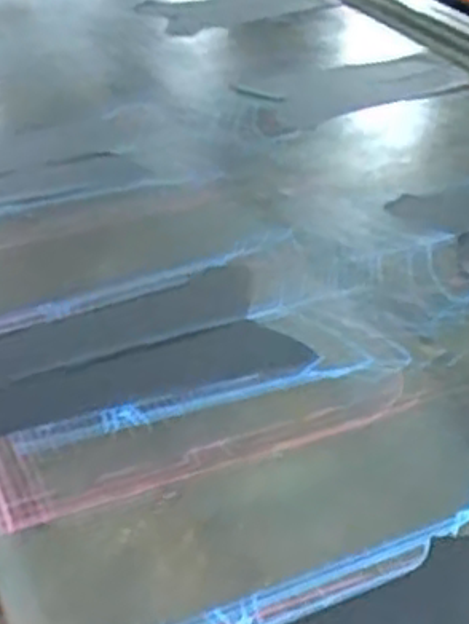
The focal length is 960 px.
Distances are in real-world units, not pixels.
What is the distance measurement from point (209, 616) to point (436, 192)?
0.861m

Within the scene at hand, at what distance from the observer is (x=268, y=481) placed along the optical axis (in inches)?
39.67

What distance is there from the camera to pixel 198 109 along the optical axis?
1953 mm

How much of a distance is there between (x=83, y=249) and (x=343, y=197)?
42.3 cm

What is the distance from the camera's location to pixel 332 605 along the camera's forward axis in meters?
0.858

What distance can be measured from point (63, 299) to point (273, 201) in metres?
0.406

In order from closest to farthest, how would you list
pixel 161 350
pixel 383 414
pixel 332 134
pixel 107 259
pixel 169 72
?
1. pixel 383 414
2. pixel 161 350
3. pixel 107 259
4. pixel 332 134
5. pixel 169 72

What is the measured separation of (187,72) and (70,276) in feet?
3.031

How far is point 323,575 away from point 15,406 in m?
0.423

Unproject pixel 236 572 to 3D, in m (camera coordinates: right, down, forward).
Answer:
(0.002, 0.244, 0.911)

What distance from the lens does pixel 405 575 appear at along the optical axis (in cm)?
89.5

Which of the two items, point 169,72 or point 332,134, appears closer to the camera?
point 332,134

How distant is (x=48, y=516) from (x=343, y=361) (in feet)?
1.341

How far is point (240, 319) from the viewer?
1207 mm

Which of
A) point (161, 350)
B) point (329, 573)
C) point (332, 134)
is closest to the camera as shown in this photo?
point (329, 573)

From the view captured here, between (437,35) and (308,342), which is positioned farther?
(437,35)

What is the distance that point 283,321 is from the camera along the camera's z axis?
1215 mm

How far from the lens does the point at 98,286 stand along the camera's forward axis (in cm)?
125.2

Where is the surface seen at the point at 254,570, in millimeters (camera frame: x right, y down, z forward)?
(18, 242, 911)

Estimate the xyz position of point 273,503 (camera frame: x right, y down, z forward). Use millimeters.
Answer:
(38, 191, 971)

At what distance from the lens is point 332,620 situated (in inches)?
33.37

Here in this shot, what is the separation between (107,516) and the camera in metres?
0.931
